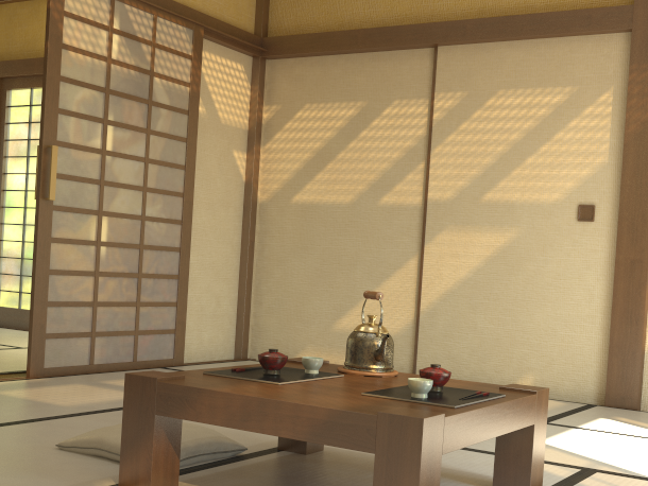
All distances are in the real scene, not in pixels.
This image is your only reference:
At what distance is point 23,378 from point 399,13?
11.3 ft

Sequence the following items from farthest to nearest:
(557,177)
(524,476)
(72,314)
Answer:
(557,177)
(72,314)
(524,476)

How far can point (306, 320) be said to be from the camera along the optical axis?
6756 millimetres

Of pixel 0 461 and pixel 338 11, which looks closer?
pixel 0 461

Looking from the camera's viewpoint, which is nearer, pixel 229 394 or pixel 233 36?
pixel 229 394

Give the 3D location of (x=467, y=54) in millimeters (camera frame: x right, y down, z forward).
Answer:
(934, -1221, 6203)

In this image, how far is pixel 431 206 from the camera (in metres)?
6.27

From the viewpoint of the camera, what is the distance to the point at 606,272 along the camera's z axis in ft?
18.5

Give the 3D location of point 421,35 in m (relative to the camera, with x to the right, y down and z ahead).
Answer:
(0.64, -1.37, 6.30)

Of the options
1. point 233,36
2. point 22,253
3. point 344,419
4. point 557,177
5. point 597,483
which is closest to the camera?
point 344,419

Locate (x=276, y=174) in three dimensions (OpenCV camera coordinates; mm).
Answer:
(-348, -501, 6957)

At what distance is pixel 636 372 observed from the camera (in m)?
5.45

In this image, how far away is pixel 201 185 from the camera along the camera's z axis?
21.5 feet

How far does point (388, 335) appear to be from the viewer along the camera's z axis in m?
3.24

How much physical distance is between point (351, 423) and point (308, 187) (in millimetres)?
4468

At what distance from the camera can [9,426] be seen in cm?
370

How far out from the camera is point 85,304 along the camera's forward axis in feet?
18.0

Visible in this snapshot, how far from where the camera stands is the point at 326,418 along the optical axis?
8.10 feet

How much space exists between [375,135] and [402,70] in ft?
1.54

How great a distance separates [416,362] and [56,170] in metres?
2.62

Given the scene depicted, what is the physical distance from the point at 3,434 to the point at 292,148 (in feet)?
12.4

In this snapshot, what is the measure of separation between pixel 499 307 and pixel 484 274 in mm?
233

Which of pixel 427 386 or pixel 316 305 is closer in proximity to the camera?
pixel 427 386
